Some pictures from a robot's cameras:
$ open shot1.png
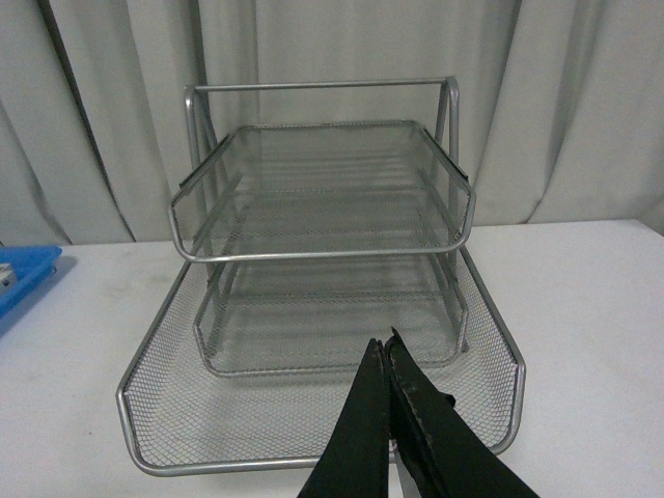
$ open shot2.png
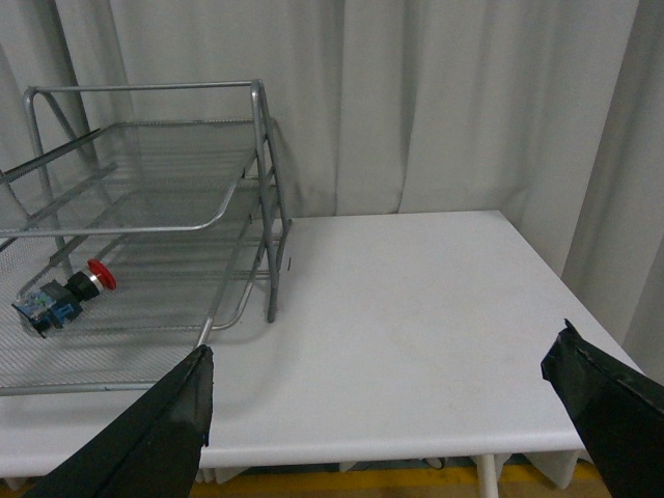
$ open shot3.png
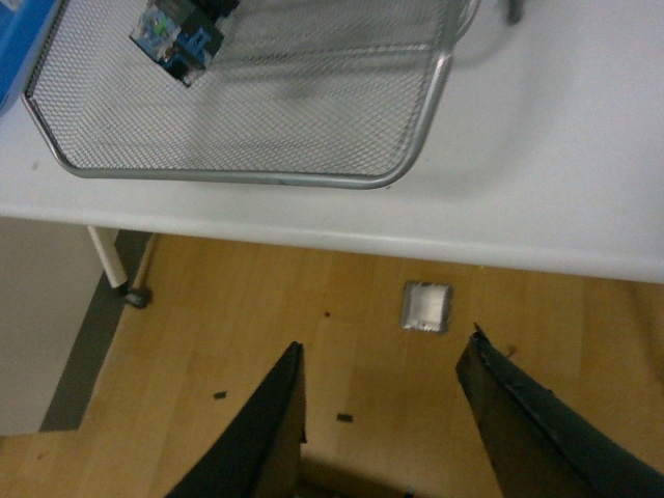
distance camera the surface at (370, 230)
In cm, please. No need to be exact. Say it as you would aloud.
Twenty-seven centimetres.
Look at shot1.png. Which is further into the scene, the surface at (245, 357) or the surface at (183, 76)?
The surface at (183, 76).
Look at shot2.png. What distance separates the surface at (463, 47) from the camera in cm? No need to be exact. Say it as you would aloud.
Fifty-nine centimetres.
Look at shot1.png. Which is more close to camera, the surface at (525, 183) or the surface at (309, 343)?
The surface at (309, 343).
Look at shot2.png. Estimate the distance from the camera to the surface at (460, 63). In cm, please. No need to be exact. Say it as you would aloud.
Sixty centimetres.
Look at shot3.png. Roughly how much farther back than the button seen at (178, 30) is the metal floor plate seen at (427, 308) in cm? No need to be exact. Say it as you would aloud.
Seventy-two centimetres.
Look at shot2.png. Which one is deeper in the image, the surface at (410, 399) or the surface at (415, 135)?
The surface at (415, 135).
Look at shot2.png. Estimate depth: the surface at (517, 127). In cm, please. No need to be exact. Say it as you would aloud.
Sixty-six centimetres.
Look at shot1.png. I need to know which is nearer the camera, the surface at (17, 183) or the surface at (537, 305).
The surface at (537, 305).
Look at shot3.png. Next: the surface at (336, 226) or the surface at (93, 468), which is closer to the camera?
The surface at (336, 226).
